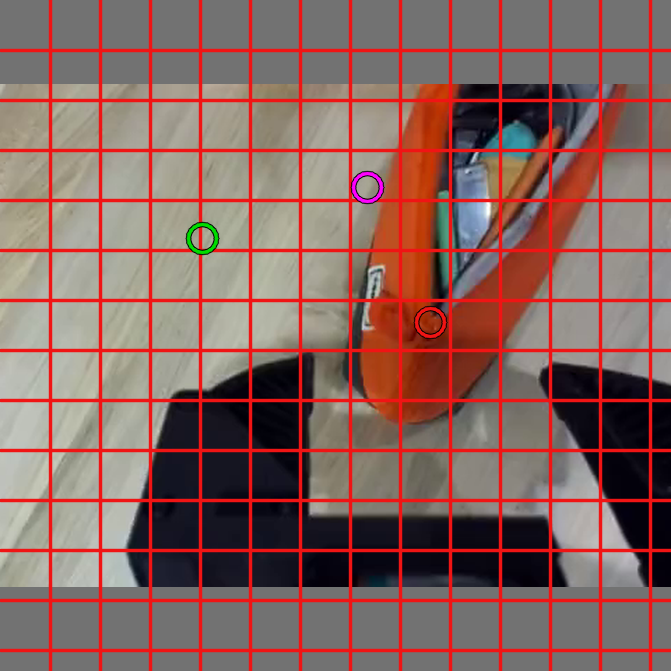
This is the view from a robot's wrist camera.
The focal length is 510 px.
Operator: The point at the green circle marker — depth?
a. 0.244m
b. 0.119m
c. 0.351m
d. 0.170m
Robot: c
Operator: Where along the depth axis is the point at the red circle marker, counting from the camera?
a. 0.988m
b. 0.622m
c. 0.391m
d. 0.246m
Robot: d
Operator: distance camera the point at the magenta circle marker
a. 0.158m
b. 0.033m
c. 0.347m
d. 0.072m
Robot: c
